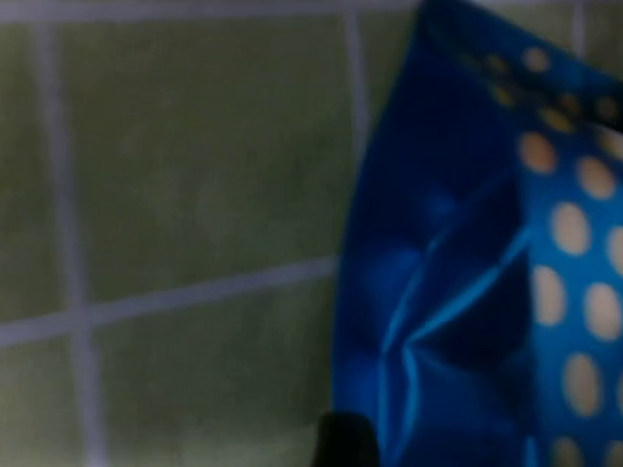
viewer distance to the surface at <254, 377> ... 13.8 cm
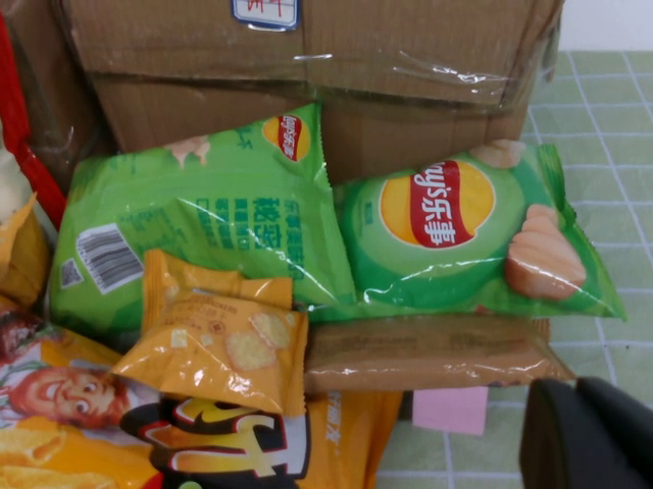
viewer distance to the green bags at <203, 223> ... 33.4 cm
